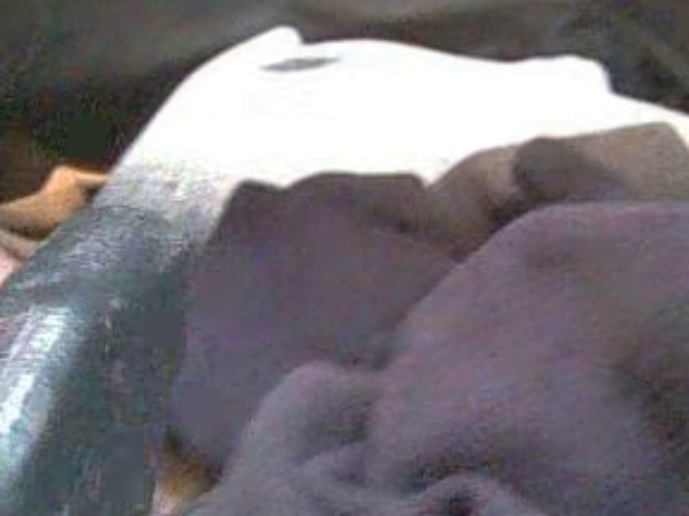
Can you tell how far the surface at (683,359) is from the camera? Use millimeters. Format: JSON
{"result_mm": 122}
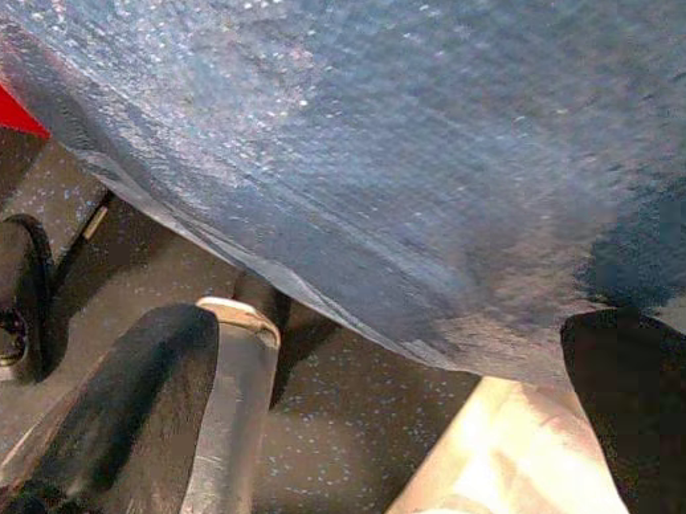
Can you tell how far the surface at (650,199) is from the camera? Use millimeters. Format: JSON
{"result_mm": 74}
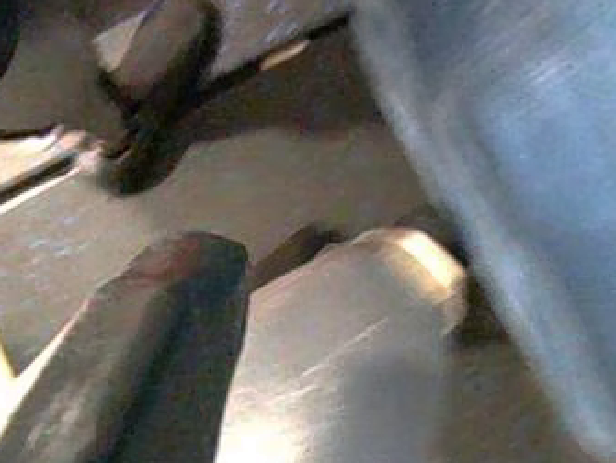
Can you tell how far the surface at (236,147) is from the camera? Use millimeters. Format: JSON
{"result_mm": 669}
